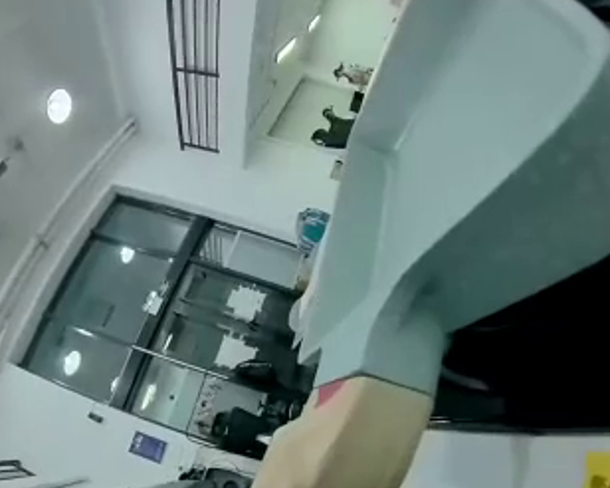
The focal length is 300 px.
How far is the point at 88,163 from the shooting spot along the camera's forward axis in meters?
5.242

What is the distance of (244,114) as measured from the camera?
5161mm

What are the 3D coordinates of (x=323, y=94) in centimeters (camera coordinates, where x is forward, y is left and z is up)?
(823.8, -52.7, 406.9)

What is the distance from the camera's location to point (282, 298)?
4.958 m

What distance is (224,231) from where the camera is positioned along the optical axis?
18.258 ft

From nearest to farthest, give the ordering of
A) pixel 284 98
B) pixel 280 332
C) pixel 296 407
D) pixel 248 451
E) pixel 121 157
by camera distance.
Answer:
pixel 248 451, pixel 296 407, pixel 280 332, pixel 121 157, pixel 284 98

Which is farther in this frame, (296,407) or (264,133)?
(264,133)

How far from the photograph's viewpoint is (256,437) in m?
2.845

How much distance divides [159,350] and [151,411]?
0.957 metres

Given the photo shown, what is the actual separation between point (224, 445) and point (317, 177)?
515.3 centimetres

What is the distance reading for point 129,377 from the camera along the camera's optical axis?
3703 millimetres

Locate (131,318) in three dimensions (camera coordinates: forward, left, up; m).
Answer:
(4.299, 2.812, -1.073)

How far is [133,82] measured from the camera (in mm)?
5133

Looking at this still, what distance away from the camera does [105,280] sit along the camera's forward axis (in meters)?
4.595

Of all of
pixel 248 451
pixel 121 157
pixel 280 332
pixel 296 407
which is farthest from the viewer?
pixel 121 157

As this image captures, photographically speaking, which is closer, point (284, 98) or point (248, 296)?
point (248, 296)

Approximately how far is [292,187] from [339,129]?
243.6 cm

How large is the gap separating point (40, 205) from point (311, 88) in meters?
7.015

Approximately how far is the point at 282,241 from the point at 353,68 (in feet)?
13.817

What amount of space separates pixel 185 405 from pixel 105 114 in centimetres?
572.5

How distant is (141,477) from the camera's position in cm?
271.8

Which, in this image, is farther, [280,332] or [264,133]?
[264,133]

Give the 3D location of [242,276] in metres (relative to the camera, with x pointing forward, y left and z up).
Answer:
(5.029, 1.057, -0.528)
